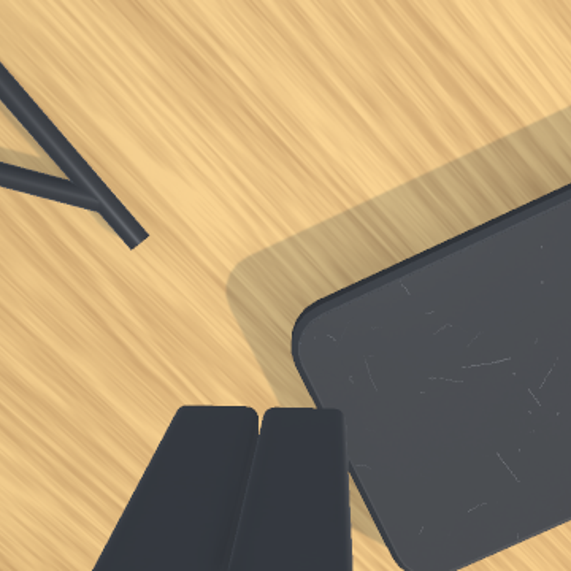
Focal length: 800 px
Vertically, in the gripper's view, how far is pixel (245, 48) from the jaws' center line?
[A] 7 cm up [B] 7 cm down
[A]

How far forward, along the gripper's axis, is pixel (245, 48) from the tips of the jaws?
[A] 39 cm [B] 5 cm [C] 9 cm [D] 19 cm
[B]

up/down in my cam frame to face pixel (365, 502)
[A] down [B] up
[A]

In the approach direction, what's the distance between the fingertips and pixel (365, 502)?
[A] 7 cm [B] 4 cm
[B]

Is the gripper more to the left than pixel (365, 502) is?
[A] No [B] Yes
[B]

